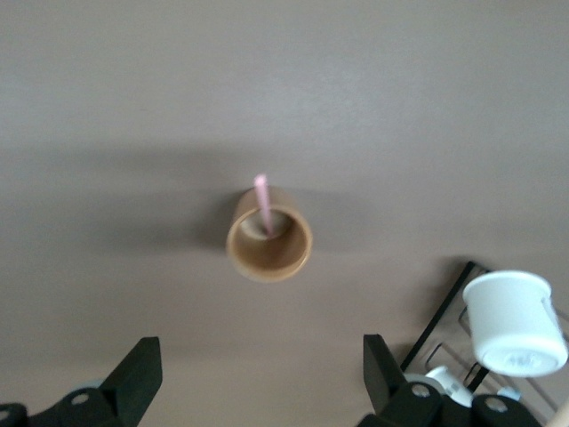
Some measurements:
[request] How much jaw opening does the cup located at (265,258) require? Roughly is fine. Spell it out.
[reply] eight centimetres
